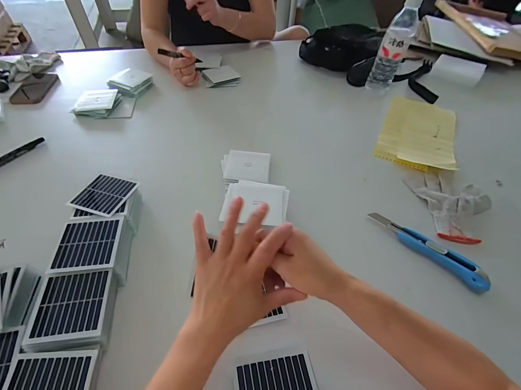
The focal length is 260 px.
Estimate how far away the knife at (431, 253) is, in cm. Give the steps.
Opposite edges: (375, 212), (489, 289)
Actual size across the line of sight ≈ 23.2 cm
Size in the image = √((489 − 375)² + (289 − 212)²) = 138 px
Distance = focal length × actual size ÷ size in the image = 260 × 23.2 ÷ 138 = 43.7 cm
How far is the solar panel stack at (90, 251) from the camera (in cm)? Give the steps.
Opposite edges: (54, 253), (130, 253)
Actual size across the line of sight ≈ 11.8 cm
Size in the image = 130 − 54 = 76 px
Distance = focal length × actual size ÷ size in the image = 260 × 11.8 ÷ 76 = 40.4 cm
